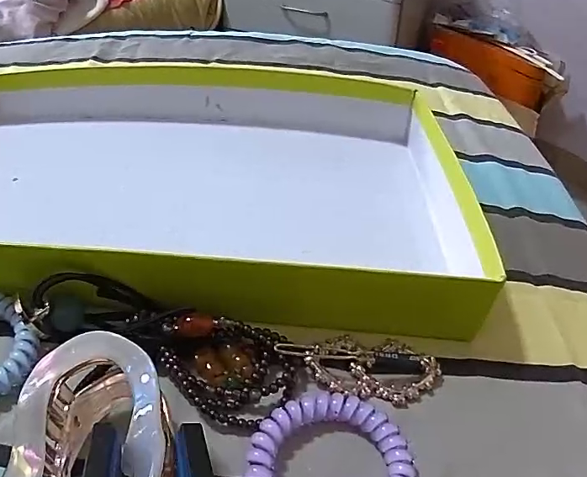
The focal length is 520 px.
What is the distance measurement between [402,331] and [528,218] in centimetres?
12.8

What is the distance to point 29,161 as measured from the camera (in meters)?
0.247

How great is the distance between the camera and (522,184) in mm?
297

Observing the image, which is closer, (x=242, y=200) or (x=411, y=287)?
(x=411, y=287)

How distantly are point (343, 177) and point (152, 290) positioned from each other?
0.129 m

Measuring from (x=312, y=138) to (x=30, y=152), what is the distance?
0.514 feet

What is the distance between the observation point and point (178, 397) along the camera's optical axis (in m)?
0.160

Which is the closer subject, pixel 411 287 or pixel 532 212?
pixel 411 287

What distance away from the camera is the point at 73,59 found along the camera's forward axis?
0.363 meters

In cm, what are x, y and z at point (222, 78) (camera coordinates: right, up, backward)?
(-3.6, 9.1, -28.4)

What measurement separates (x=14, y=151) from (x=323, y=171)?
0.551 feet

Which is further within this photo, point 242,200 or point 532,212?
point 532,212

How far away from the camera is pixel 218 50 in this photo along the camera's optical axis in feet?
1.275

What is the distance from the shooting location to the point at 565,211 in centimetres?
28.5

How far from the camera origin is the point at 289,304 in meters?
0.183

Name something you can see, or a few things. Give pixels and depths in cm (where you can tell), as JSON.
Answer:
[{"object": "gold clip", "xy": [373, 369], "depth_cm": 18.2}, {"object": "lime green tray", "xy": [466, 302], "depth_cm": 18.6}, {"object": "purple coil hair tie", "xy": [331, 470]}, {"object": "gold bracelet", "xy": [87, 386]}]

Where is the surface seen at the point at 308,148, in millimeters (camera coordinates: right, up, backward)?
(9, 49, -284)

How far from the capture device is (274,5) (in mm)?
1029
